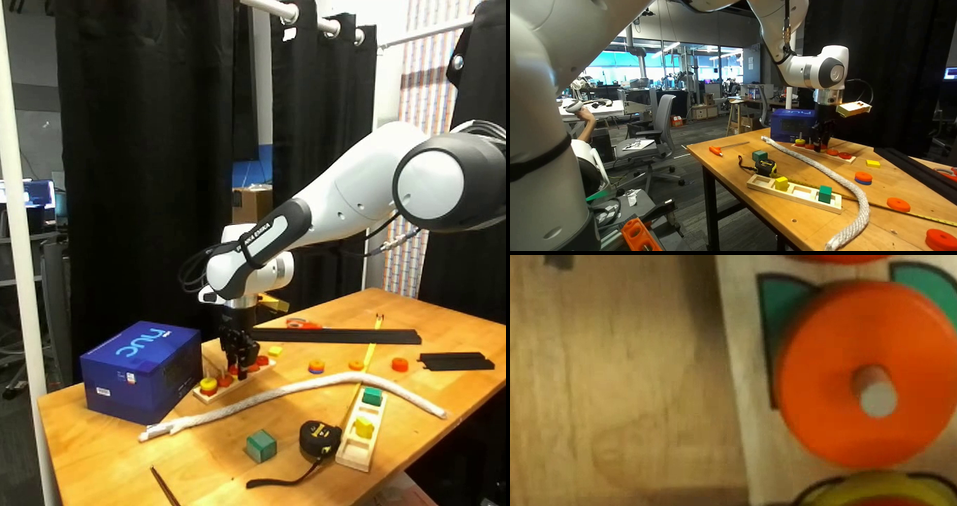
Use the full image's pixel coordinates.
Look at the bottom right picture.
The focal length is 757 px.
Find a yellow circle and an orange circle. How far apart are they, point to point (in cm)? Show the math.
Yellow circle: at (877, 489), depth ≈ 15.4 cm
Orange circle: at (920, 330), depth ≈ 13.5 cm
Offset in the image plane ≈ 2.9 cm
Depth offset = 15.4 − 13.5 = 1.9 cm
Straight-line distance = √(offset in the image plane² + depth offset²) = √(2.9² + 1.9²) = 3.5 cm
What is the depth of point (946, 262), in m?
0.142
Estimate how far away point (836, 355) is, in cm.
13.7
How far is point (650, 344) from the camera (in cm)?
16.6
